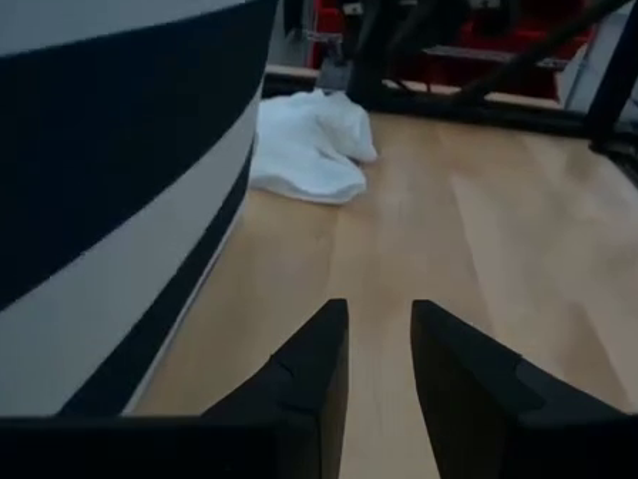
Point x=90, y=267 has a depth from the camera of 6.2 inches.
The depth of point x=389, y=295 is 14.8 inches.
Between point x=89, y=348 and point x=90, y=267, the distance is 1.6 inches.
Measured from the camera, point x=339, y=367 is 3.1 inches away.
When point x=573, y=225 and point x=89, y=348 are compared by distance to the camera, the closer is point x=89, y=348.
Seen from the camera, point x=312, y=121 lies at a depth of 22.6 inches.
Point x=395, y=424 has a depth from the camera of 11.0 inches.
